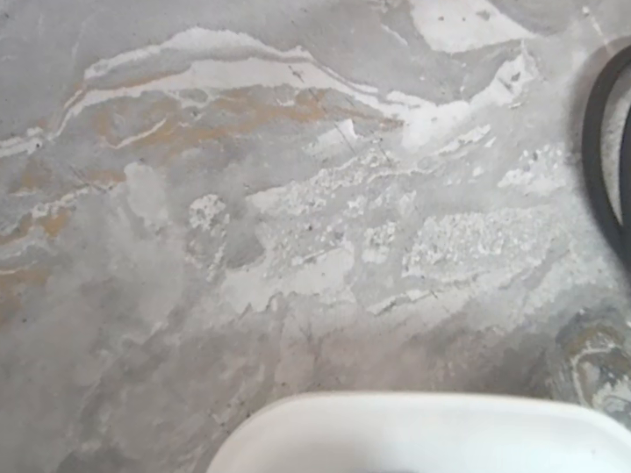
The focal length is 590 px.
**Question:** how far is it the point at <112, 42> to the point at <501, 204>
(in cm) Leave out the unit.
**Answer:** 10.6

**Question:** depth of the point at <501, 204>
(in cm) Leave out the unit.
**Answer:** 14.8

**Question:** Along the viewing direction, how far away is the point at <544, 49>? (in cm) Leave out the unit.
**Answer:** 15.8

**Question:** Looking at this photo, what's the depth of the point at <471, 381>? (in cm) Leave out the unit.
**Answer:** 13.9

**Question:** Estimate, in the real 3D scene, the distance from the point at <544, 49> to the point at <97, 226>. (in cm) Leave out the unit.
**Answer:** 12.4

